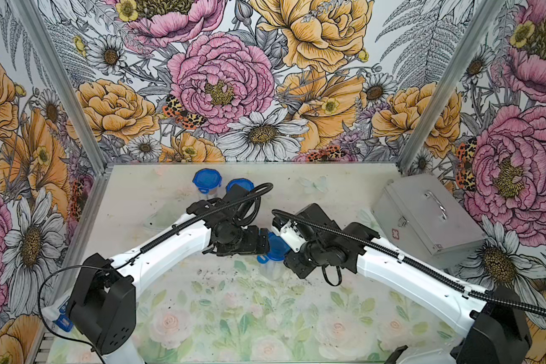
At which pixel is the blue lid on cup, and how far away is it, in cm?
(206, 179), 100.9 cm
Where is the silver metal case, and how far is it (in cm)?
(419, 208), 91.4 cm
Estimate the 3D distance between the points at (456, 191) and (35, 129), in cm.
125.4
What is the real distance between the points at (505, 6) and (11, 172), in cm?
130.1
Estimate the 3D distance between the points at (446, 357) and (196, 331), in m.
0.57
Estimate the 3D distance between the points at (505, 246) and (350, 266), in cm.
53.2
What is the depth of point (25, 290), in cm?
84.2
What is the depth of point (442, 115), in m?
1.05
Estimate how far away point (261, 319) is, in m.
0.86
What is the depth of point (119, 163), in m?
1.27
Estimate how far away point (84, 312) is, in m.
0.47
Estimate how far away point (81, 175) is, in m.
1.14
